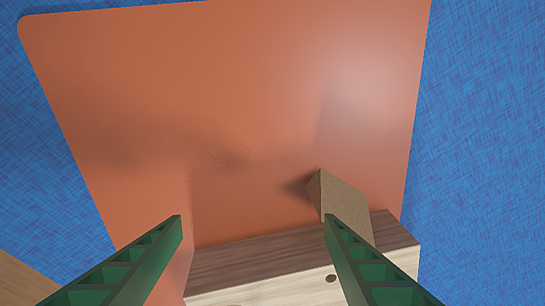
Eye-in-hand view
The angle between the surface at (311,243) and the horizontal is 90 deg.
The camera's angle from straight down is 23 deg.
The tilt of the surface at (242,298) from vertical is 90 deg.
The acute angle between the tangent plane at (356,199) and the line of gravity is 25 deg.
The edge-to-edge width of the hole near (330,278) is 0.9 centimeters.
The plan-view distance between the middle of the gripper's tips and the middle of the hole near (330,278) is 10.1 centimeters.
